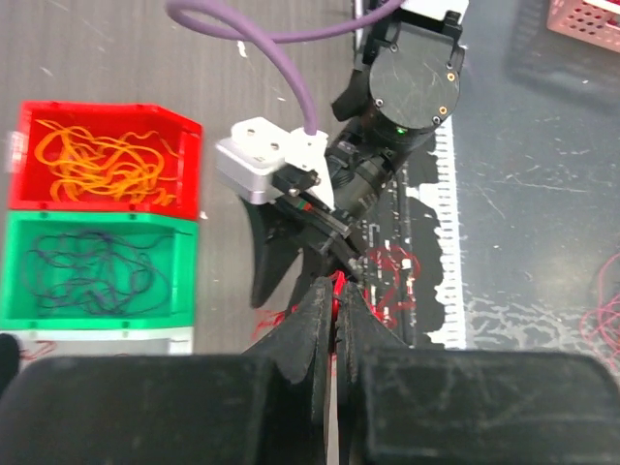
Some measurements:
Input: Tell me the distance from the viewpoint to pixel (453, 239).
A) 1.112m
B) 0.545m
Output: B
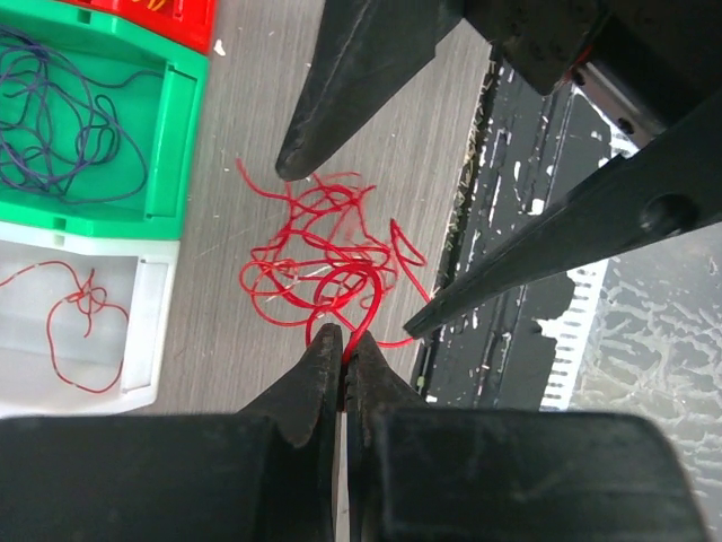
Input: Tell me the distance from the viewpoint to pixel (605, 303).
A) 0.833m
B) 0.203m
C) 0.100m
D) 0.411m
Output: D
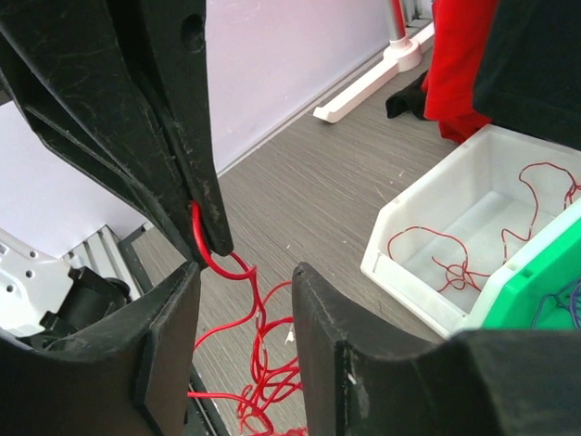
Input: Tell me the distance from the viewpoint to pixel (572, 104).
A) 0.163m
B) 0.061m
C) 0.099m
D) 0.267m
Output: D
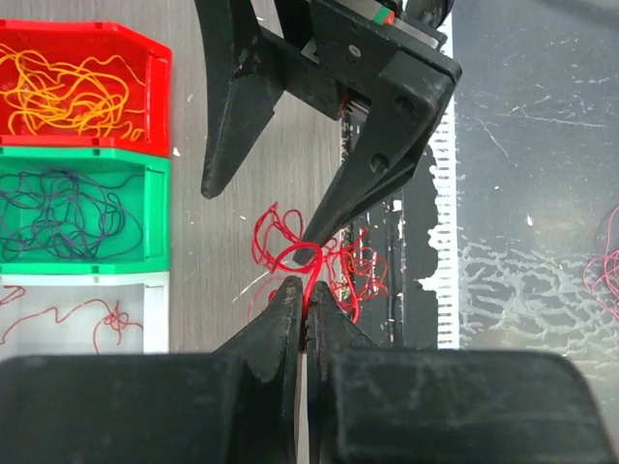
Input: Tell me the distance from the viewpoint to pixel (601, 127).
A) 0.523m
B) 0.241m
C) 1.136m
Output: A
